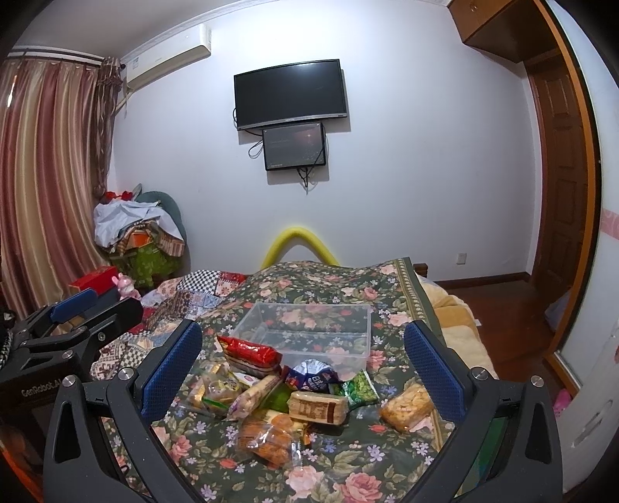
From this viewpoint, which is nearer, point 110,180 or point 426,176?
point 426,176

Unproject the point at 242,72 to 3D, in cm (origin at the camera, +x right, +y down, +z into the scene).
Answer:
(-43.0, -133.0, 131.2)

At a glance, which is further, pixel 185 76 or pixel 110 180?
pixel 110 180

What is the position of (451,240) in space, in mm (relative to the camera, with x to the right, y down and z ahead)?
(1110, -125, 1535)

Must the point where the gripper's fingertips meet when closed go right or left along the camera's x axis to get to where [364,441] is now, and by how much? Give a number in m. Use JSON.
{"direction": "right", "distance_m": 0.080}

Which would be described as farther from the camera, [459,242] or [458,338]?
[459,242]

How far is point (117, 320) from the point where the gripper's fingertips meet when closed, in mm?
111

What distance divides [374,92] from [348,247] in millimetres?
1110

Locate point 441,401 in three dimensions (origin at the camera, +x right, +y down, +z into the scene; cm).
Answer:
(5.4, 5.6, 6.9)

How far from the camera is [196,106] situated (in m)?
1.428

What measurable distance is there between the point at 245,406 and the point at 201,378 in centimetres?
15.1

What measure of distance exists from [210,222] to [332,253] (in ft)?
3.065

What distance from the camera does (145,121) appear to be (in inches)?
58.76

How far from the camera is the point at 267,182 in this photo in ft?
5.153

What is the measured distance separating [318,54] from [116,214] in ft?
6.108

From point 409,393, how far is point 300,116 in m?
1.512

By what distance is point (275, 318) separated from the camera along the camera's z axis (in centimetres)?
53.7

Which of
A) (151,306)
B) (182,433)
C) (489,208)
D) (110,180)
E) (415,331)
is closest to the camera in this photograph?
(415,331)

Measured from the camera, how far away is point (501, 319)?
1169 mm

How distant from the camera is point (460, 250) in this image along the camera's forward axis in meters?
1.554

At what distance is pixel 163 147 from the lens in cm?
155.9

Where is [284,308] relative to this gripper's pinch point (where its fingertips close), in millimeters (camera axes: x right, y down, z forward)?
(-39, 78, 391)

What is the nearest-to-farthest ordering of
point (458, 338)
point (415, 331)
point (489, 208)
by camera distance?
1. point (415, 331)
2. point (458, 338)
3. point (489, 208)

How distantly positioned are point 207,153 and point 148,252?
2.714ft

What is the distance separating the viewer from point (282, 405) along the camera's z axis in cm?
30.6

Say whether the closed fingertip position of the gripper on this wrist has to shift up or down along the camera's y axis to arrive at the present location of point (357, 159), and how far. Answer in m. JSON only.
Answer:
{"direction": "up", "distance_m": 0.673}

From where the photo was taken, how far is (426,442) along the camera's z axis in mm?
207
